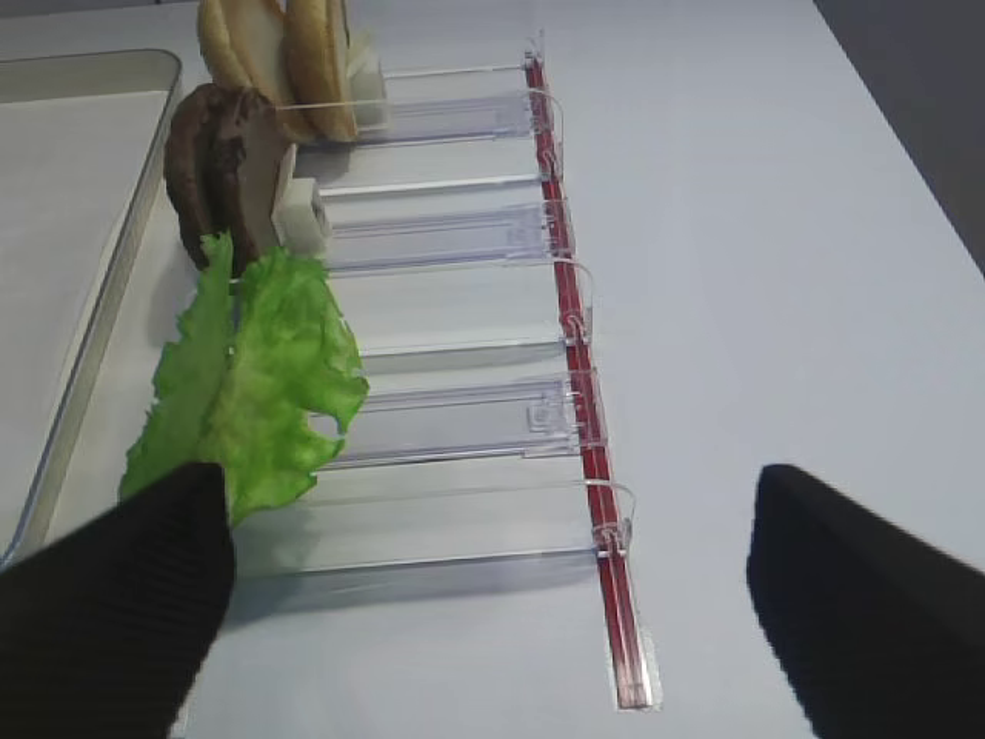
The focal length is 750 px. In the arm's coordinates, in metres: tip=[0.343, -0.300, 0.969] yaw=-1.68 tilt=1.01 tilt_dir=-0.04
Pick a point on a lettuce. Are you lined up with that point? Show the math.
Lettuce: pixel (237, 391)
Spot straight below the gripper: (540, 708)
Gap right in the image ~ -0.104 m
Gap up in the image ~ 0.095 m
Image right, in the arm's axes = (cos(yaw), sin(yaw)) = (cos(-1.68), sin(-1.68)) = (-0.109, -0.994)
Image up, in the arm's axes = (-sin(yaw), cos(yaw)) = (0.994, -0.109)
Move = gap right * image right + gap up * image up = -0.104 * (-0.109, -0.994) + 0.095 * (0.994, -0.109) = (0.106, 0.093) m
Target = tip + move = (0.343, -0.300) + (0.106, 0.093) = (0.449, -0.207) m
Distance to move = sqrt(0.106**2 + 0.093**2) = 0.141 m
Lined up (within 0.02 m)? 0.141 >= 0.02, so no
